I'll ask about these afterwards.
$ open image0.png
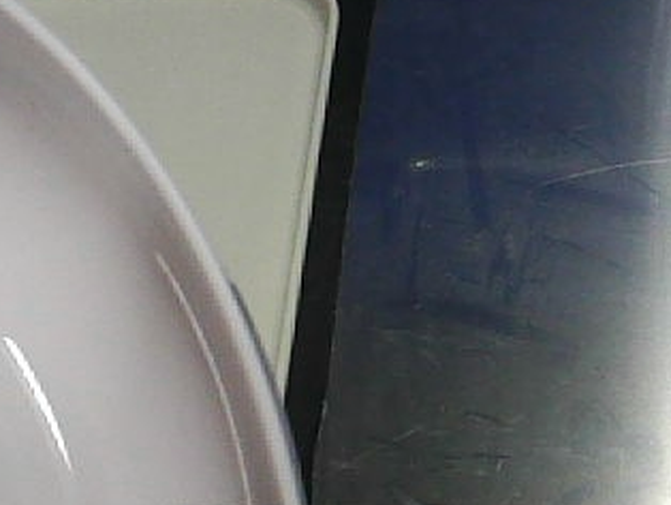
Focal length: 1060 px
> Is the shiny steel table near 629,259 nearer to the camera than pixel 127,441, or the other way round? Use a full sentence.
Of pixel 127,441 and the shiny steel table near 629,259, the camera is closer to pixel 127,441.
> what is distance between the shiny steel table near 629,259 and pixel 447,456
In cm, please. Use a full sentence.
The segment joining the shiny steel table near 629,259 and pixel 447,456 has a length of 8.7 cm.
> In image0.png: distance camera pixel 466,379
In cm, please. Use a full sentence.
Pixel 466,379 appears at a camera distance of 31.3 cm.
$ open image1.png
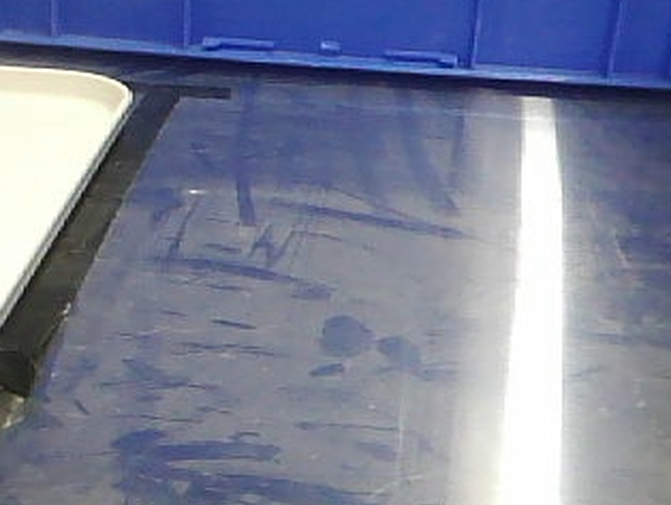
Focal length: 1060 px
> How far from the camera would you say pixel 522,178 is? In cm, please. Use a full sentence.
Judging by eye, pixel 522,178 is 41.1 cm from the camera.
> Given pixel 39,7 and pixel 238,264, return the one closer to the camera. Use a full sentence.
Looking at pixel 39,7 and pixel 238,264, what sits nearer the lens is pixel 238,264.
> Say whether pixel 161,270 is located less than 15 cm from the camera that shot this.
no
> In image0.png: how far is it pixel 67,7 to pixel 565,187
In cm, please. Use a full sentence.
Pixel 67,7 and pixel 565,187 are 21.0 cm apart.
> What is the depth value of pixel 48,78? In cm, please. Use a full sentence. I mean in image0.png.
Pixel 48,78 appears at a camera distance of 14.4 cm.
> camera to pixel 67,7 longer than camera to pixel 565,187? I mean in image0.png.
yes
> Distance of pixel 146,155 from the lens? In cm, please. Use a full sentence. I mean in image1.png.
The range from the camera to pixel 146,155 is 41.0 cm.
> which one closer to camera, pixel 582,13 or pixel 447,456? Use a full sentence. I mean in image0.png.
Out of pixel 582,13 and pixel 447,456, closest to the camera is pixel 447,456.
